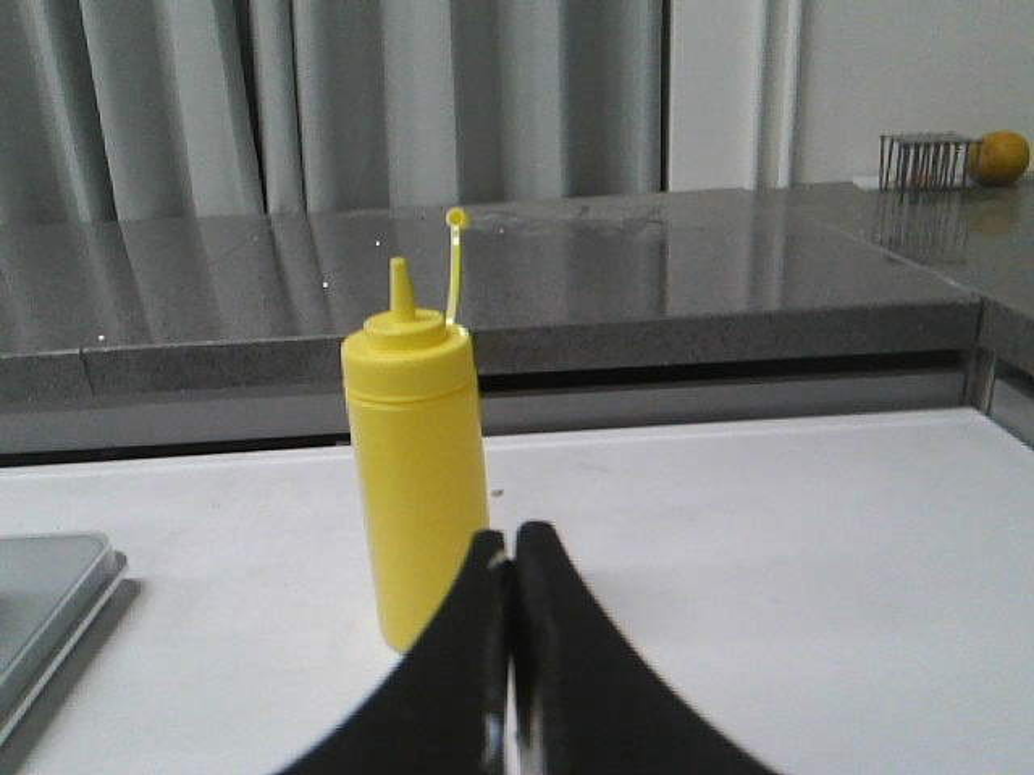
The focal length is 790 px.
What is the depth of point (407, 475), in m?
0.364
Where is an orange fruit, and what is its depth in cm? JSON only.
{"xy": [1000, 155], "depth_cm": 102.5}
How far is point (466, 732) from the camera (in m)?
0.066
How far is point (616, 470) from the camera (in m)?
0.573
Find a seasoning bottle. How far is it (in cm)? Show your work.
Location: (417, 460)
Edges: (351, 437), (480, 427)
Size in pixels = sqrt((480 - 351)**2 + (437 - 427)**2) = 129 px
Actual size ~ 6.0 cm
Distance = focal length * actual size / size in pixels = 790 * 6.0 / 129 = 36.7 cm
